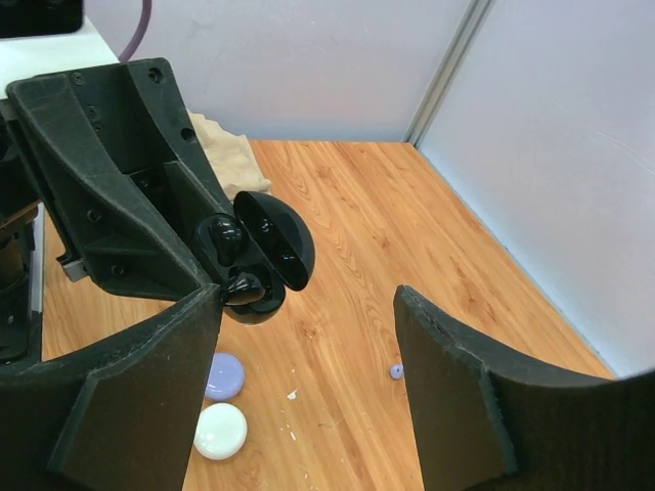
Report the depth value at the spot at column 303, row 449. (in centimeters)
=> 39.2 cm, roughly.
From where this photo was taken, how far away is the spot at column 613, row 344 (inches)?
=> Maybe 24.2 in.
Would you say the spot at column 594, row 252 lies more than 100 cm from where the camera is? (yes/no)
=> No.
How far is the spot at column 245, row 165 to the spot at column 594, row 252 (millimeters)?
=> It comes to 574 mm.
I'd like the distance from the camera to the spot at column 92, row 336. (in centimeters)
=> Depth: 41.0 cm.
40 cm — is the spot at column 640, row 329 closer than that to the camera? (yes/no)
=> No.
